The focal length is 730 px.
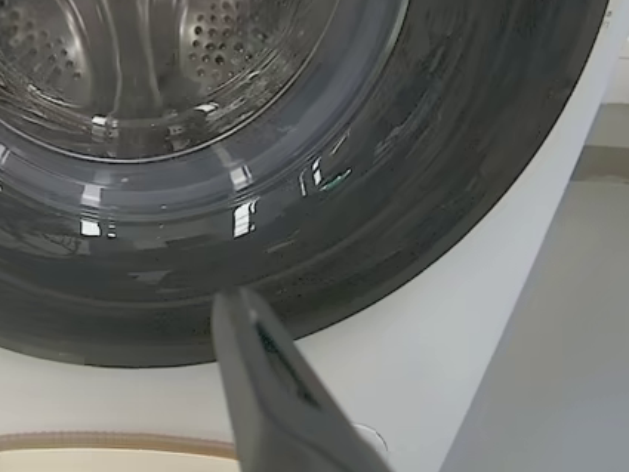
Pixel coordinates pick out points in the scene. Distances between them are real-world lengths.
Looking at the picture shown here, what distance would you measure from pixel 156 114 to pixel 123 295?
12.1 cm

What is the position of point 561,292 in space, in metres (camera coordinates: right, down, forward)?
(0.318, 0.074, 1.130)

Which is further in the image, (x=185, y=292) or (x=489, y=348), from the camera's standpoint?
(x=489, y=348)

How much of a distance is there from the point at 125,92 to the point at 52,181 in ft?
0.25

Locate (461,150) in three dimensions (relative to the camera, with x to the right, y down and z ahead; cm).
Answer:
(8.0, -4.9, 46.2)

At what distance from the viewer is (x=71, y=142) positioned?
465mm

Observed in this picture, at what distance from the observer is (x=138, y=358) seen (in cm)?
49.0

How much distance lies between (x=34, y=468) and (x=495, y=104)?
0.40 m

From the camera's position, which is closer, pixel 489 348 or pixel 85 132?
pixel 85 132

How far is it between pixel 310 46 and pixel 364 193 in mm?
96

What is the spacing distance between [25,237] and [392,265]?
0.750 ft

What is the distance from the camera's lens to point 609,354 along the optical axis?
40.46 inches

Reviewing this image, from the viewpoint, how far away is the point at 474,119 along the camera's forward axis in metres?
0.45

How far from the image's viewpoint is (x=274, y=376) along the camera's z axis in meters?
0.09

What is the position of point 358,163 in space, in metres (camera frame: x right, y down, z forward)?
(0.025, -0.043, 0.470)

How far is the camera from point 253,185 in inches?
19.40

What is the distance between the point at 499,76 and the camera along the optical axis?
1.450 feet

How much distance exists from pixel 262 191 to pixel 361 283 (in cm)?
8.3

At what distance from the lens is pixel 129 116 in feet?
1.56

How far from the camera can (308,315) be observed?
1.636ft
